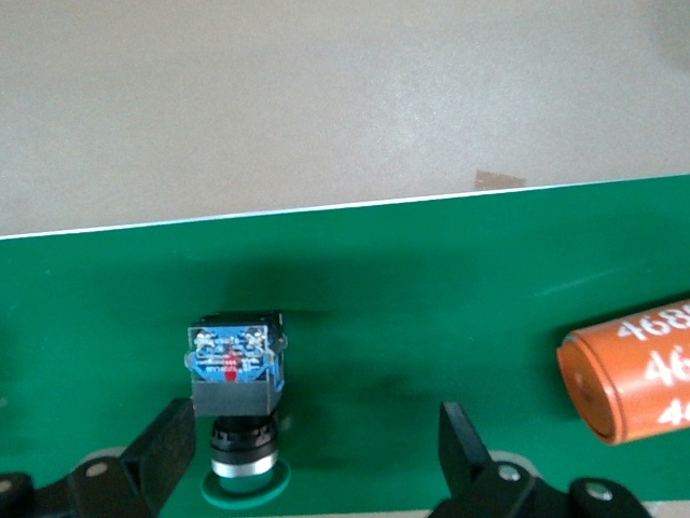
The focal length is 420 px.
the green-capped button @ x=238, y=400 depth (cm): 17
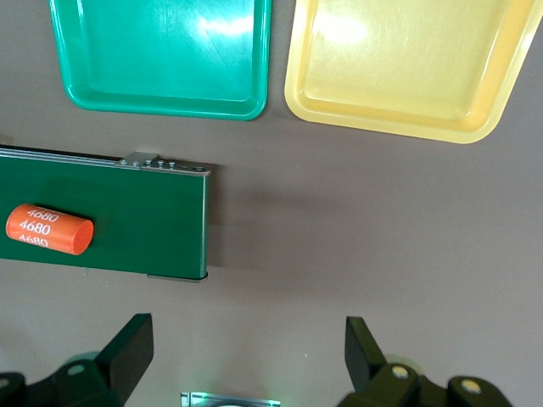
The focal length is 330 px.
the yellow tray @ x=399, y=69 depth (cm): 40
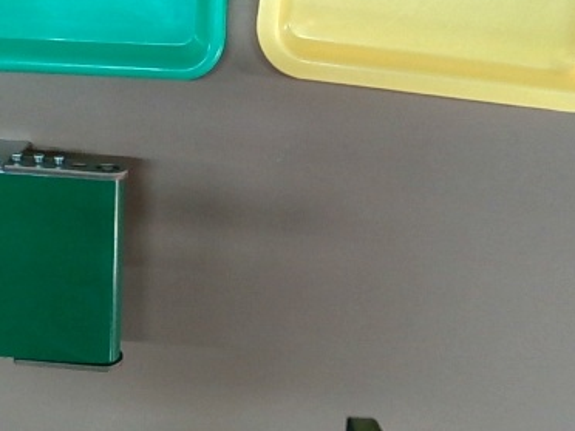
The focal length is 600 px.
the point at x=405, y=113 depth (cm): 46
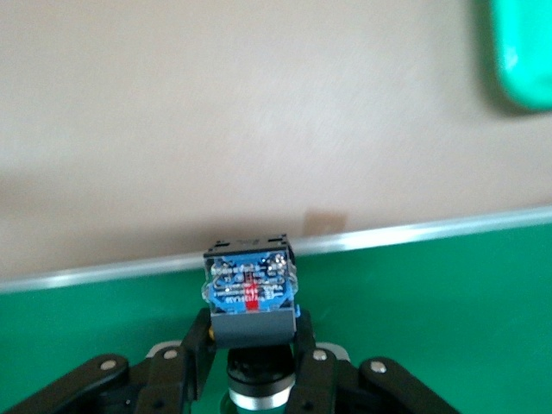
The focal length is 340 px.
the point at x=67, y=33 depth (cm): 23
